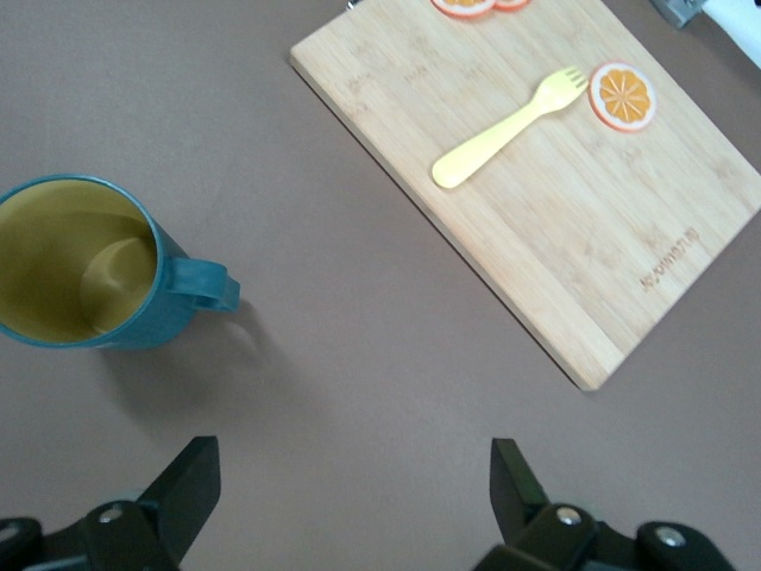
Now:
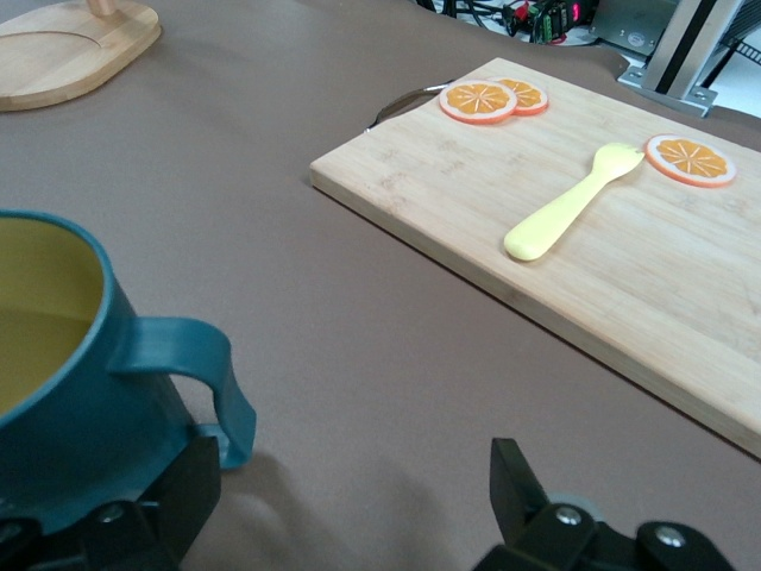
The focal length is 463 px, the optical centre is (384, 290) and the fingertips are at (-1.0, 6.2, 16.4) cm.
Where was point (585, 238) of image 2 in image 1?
[498, 170]
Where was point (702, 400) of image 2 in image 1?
[518, 309]
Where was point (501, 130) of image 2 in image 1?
[473, 28]
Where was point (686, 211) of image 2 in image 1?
[589, 153]
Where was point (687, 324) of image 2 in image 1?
[536, 255]
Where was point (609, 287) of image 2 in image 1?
[496, 218]
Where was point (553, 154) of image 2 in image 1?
[509, 69]
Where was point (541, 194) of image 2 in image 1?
[481, 118]
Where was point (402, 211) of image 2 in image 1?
[362, 120]
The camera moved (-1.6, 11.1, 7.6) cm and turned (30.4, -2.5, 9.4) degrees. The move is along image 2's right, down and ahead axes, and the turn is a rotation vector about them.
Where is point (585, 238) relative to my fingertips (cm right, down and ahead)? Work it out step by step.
In image 1: (498, 170)
Lens distortion: small
Corrected for the turn = (498, 170) rotated by (-30.4, 2.5, -9.4) degrees = (519, 401)
Shift in y = 401 - 238 = 163 px
Pixels from centre = 401 - 290 = 111 px
Depth = (focal length * move down - pixels from centre * move ahead) / shift = (463 * 11.1 - 111 * 7.6) / 163 = (5139.3 - 843.6) / 163 = 4295.7 / 163 = 26.4 cm
Right of the camera = (x - centre x) * depth / focal length = (585 - 384) * 26.4 / 463 = 11.5 cm
Down from the camera = (y - centre y) * depth / focal length = (238 - 290) * 26.4 / 463 = -3.0 cm
From the fingertips = (right, down, depth) - fingertips = (11.5, -3.0, 26.4) - (-1.0, 6.2, 16.4) = (12.5, -9.2, 10.0) cm
Would the fingertips close on that exact spot? no
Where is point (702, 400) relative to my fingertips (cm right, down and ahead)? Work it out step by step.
In image 1: (518, 309)
Lens distortion: small
Corrected for the turn = (518, 309) rotated by (-30.4, 2.5, -9.4) degrees = (590, 558)
Shift in y = 558 - 400 = 158 px
Pixels from centre = 558 - 290 = 268 px
Depth = (focal length * move down - pixels from centre * move ahead) / shift = (463 * 11.1 - 268 * 7.6) / 158 = (5139.3 - 2036.8) / 158 = 3102.5 / 158 = 19.6 cm
Right of the camera = (x - centre x) * depth / focal length = (702 - 384) * 19.6 / 463 = 13.5 cm
Down from the camera = (y - centre y) * depth / focal length = (400 - 290) * 19.6 / 463 = 4.7 cm
From the fingertips = (right, down, depth) - fingertips = (13.5, 4.7, 19.6) - (-1.0, 6.2, 16.4) = (14.5, -1.5, 3.2) cm
Would the fingertips close on that exact spot? no
